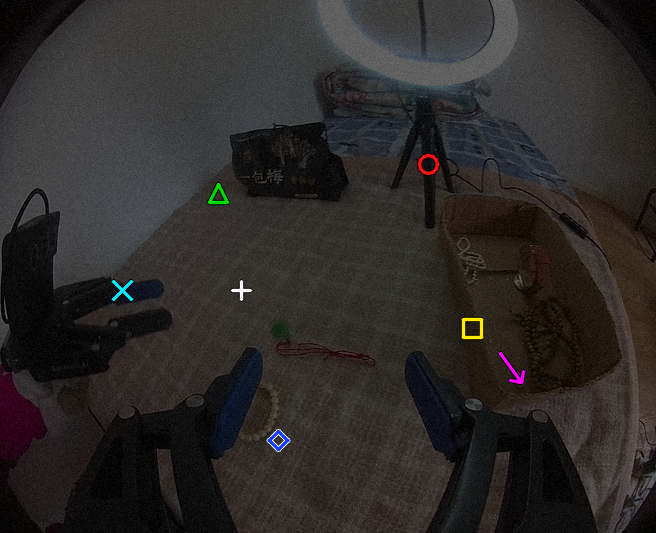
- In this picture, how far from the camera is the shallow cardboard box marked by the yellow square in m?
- Roughly 0.188m.
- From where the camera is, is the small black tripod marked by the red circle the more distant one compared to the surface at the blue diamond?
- yep
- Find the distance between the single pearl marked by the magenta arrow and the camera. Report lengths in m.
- I'd say 0.171m.
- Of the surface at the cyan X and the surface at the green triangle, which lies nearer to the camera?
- The surface at the cyan X.
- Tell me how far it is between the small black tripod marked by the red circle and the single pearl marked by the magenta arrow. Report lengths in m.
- Looks like 0.311m.
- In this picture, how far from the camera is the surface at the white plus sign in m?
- Maybe 0.327m.
